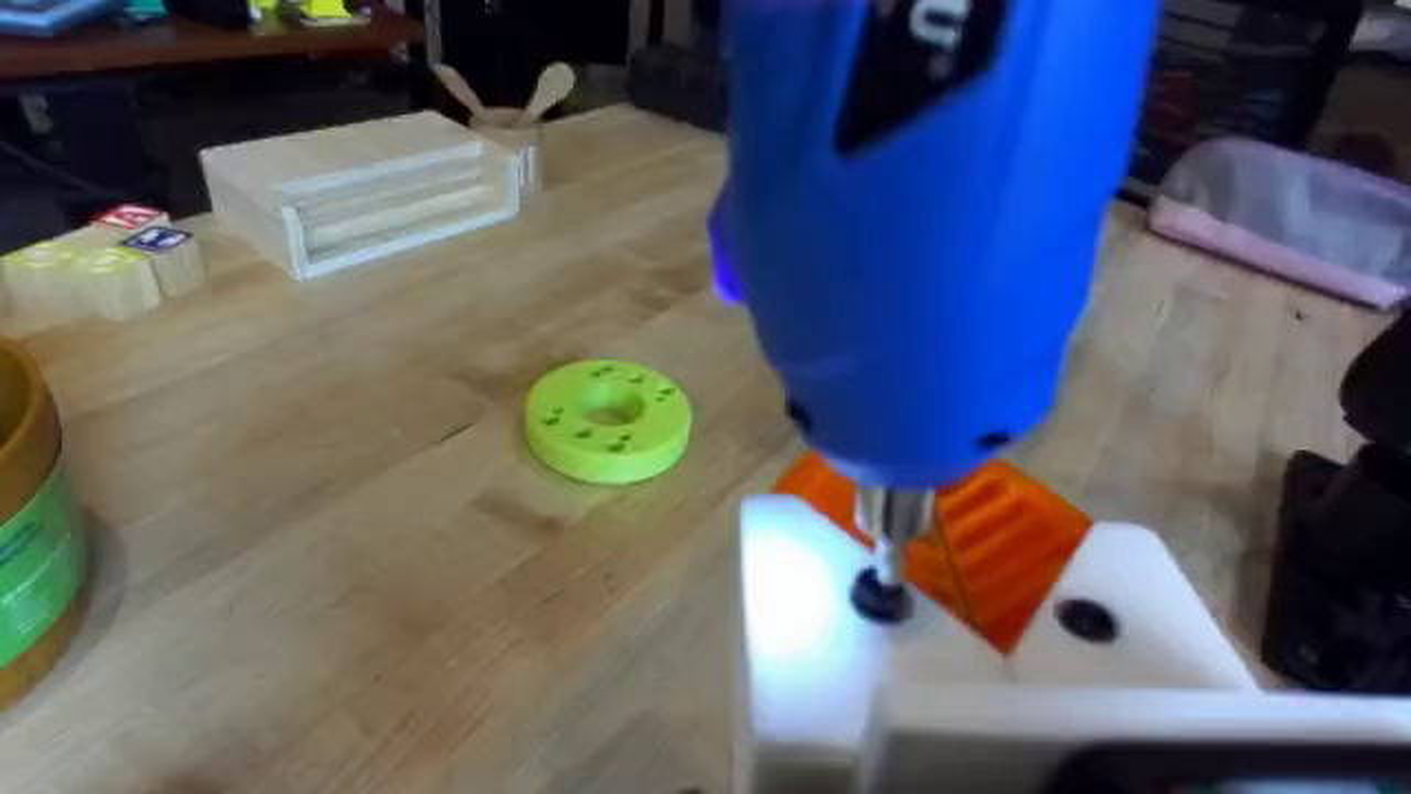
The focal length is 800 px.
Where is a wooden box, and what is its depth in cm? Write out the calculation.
Location: (362, 197)
Endpoints: (216, 222), (520, 168)
Size in pixels = sqrt((520 - 216)**2 + (222 - 168)**2) = 309 px
Real size ~ 22.1 cm
Depth = focal length * real size / size in pixels = 800 * 22.1 / 309 = 57.2 cm
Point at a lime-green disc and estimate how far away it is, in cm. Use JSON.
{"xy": [607, 420], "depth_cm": 45.0}
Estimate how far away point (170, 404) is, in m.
0.42
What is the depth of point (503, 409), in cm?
45.5
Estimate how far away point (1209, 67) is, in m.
1.57
